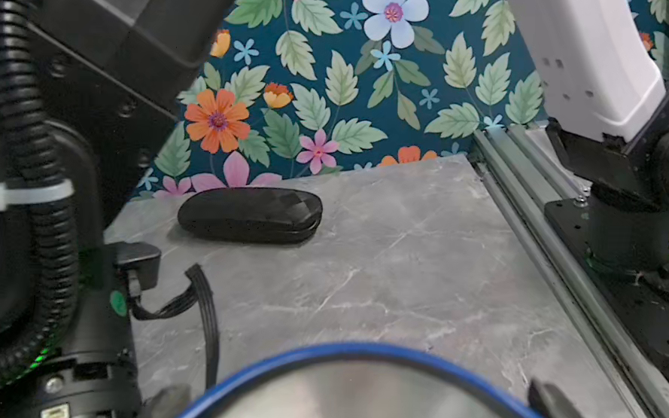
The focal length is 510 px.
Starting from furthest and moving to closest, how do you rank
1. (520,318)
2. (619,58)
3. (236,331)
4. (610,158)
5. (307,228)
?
(307,228) → (236,331) → (520,318) → (610,158) → (619,58)

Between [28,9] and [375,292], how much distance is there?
0.347 metres

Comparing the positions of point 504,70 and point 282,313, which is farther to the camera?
point 504,70

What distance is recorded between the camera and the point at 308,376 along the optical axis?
0.078 metres

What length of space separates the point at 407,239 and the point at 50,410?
1.228 ft

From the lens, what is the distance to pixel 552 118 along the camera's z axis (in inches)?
13.83

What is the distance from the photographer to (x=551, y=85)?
12.66 inches

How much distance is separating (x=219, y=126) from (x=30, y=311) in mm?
540

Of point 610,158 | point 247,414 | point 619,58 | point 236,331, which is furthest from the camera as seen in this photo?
point 236,331

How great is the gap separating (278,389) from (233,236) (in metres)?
0.492

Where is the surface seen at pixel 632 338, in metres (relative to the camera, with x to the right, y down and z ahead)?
(0.205, 0.081, 0.349)

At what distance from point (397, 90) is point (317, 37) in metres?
0.124

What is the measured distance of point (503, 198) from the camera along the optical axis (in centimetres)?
54.7

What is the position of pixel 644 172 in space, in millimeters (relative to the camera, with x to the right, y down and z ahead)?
(209, -23, 326)

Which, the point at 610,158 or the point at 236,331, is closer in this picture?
the point at 610,158

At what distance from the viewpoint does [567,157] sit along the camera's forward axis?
36.8 centimetres

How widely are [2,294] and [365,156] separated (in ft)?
1.855

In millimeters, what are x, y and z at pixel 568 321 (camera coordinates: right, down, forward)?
(176, 76, 383)

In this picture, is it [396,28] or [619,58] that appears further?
[396,28]

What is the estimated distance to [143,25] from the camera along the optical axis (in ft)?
0.532

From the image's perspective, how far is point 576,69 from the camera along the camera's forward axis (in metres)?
0.292

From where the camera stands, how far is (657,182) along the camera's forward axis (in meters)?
0.328

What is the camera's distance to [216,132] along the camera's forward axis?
0.688 m
